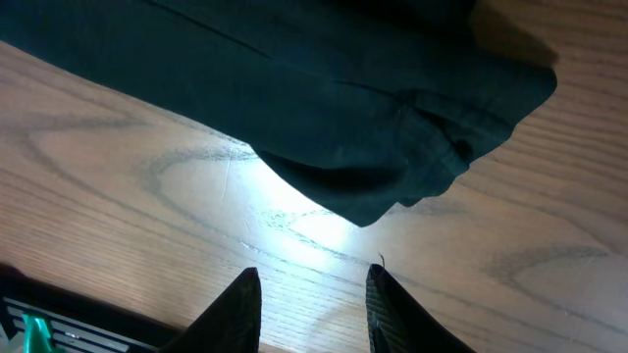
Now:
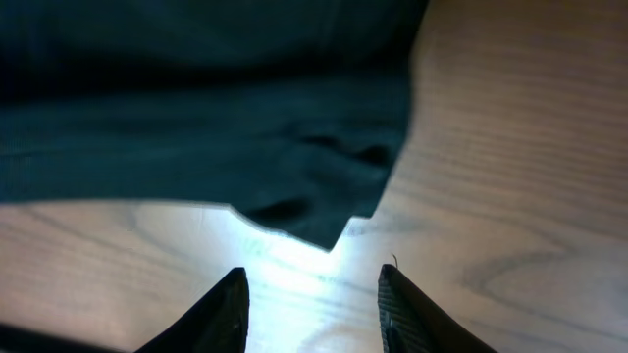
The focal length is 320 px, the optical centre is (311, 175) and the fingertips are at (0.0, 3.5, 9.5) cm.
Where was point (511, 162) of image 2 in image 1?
[563, 147]
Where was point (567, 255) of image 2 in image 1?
[606, 251]
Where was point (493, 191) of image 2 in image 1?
[536, 178]
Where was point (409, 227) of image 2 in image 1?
[441, 210]
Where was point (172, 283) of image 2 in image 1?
[192, 251]
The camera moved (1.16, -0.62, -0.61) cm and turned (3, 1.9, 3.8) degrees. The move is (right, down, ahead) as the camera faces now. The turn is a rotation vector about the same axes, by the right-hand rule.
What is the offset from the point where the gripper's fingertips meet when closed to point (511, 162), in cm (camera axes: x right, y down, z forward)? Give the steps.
Same point in image 1: (563, 147)
Lens distortion: small
With the camera's turn undone = (563, 147) rotated by (-3, -1.9, -3.8) degrees = (543, 149)
Disparity in x = 543 - 511 = 32 px
Pixels from centre = 543 - 311 = 232 px
Depth = (focal length * move right - pixels from centre * move ahead) / disparity = (320 * 1.16 - 232 * (-0.61)) / 32 = (371.2 - (-141.52)) / 32 = 512.72 / 32 = 16.0 cm
Right of the camera ~ 10.2 cm
Down from the camera ~ -0.6 cm
Offset = (right, down, depth) - fingertips = (10.2, -0.6, 16.0) - (0.0, 3.5, 9.5) = (10.2, -4.1, 6.5) cm
Is that point where the fingertips would close? no
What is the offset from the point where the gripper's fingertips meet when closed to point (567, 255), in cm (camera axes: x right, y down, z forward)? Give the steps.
Same point in image 1: (606, 251)
Lens distortion: small
With the camera's turn undone = (606, 251) rotated by (-3, -1.9, -3.8) degrees = (595, 247)
Disparity in x = 595 - 567 = 28 px
Pixels from centre = 595 - 311 = 284 px
Depth = (focal length * move right - pixels from centre * move ahead) / disparity = (320 * 1.16 - 284 * (-0.61)) / 28 = (371.2 - (-173.24)) / 28 = 544.44 / 28 = 19.4 cm
Right of the camera ~ 15.8 cm
Down from the camera ~ 5.0 cm
Offset = (right, down, depth) - fingertips = (15.8, 5.0, 19.4) - (0.0, 3.5, 9.5) = (15.8, 1.5, 9.9) cm
Is that point where the fingertips would close? no
